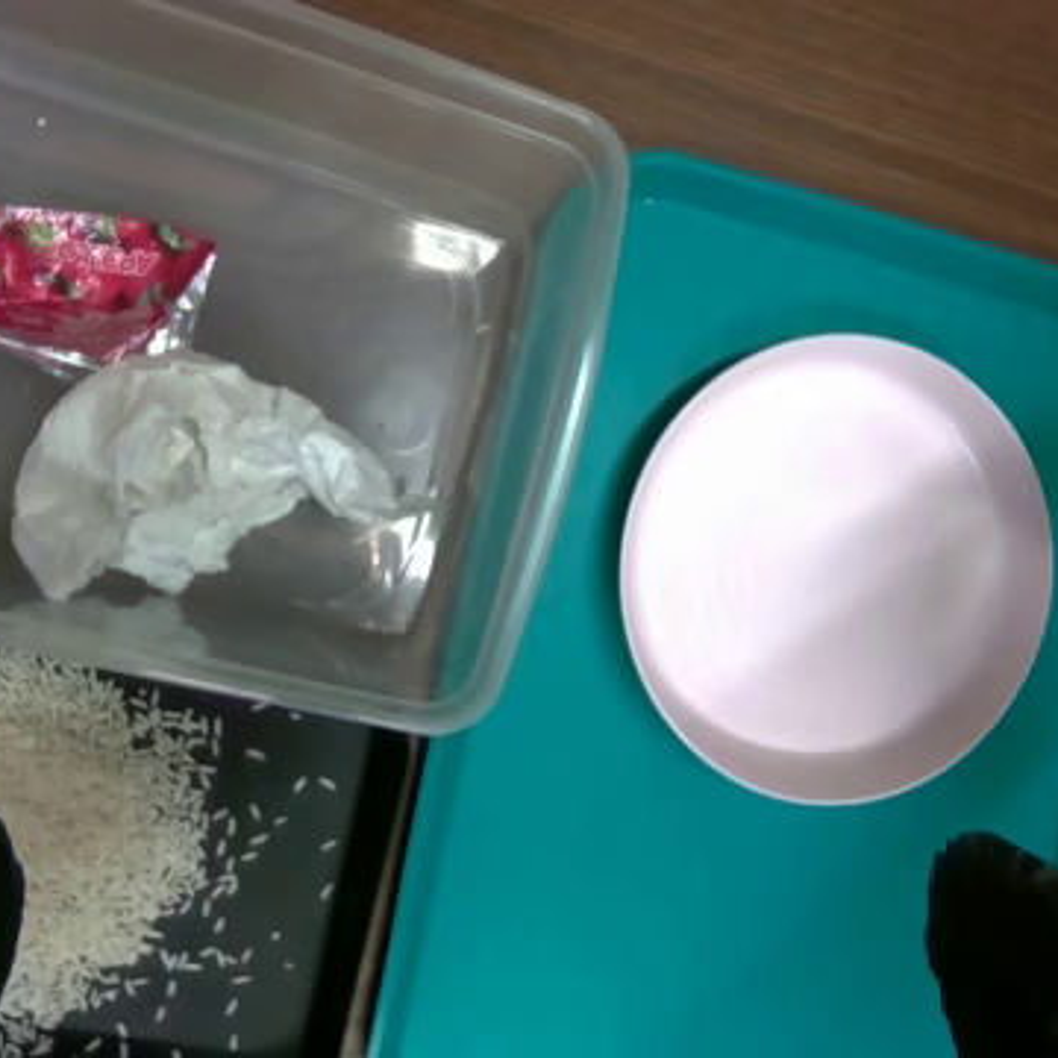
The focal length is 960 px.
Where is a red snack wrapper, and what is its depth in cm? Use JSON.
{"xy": [74, 283], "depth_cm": 32.6}
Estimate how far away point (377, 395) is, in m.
0.367
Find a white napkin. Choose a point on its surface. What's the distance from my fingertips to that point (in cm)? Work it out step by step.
Where the fingertips would meet: pixel (471, 869), depth: about 9.5 cm
White napkin: pixel (177, 454), depth: about 32.3 cm
Forward = object depth - fingertip depth = 32.3 - 9.5 = 22.8 cm
Right of the fingertips: about -10.2 cm
Down from the fingertips: about -6.0 cm
Total distance = sqrt(forward^2 + right^2 + down^2) = sqrt(22.8^2 + (-10.2)^2 + (-6.0)^2) = 25.7 cm
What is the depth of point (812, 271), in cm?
39.5
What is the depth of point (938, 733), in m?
0.400
